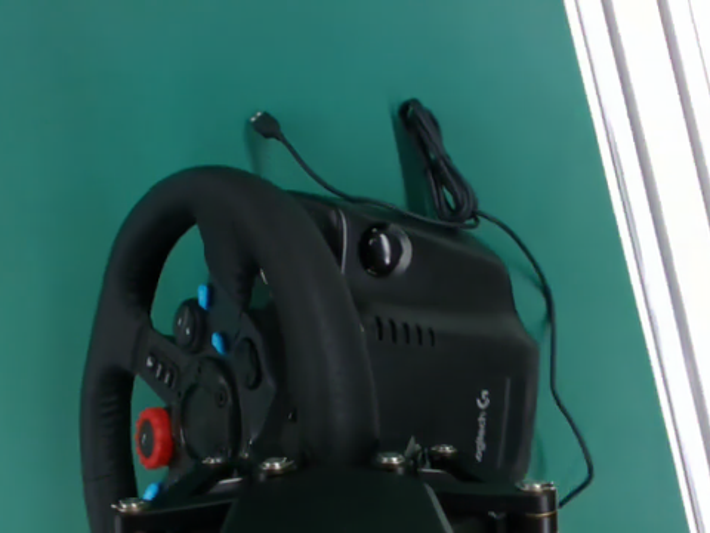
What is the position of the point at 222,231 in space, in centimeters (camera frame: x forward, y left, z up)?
(32.7, 6.5, 1.7)

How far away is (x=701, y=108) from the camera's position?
1.695 feet

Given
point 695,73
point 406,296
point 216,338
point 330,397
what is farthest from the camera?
point 695,73

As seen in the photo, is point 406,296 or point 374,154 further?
point 374,154

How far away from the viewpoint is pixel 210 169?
1.131 feet

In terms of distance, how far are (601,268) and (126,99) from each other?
1.295 ft

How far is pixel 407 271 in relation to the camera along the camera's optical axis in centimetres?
41.6

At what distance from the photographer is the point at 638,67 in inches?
20.34

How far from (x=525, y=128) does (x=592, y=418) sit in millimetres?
231

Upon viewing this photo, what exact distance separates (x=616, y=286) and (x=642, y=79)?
0.158 m

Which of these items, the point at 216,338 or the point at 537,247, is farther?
the point at 537,247

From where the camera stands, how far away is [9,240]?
53.8 cm

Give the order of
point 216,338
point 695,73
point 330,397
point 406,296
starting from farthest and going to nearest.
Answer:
point 695,73 > point 406,296 > point 216,338 > point 330,397

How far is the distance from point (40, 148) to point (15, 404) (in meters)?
0.209

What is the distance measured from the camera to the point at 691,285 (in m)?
0.522

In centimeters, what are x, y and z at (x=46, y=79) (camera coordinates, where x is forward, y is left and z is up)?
(53.2, 24.6, 14.9)

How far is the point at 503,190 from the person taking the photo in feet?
1.710

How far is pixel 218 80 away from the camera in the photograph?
52.6 centimetres

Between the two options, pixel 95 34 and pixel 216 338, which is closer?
pixel 216 338

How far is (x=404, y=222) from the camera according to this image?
1.429ft

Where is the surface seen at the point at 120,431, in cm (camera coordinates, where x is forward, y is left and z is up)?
(45.2, 16.0, -11.2)

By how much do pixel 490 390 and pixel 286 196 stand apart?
8.03 inches

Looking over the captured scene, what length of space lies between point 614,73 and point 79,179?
16.76 inches
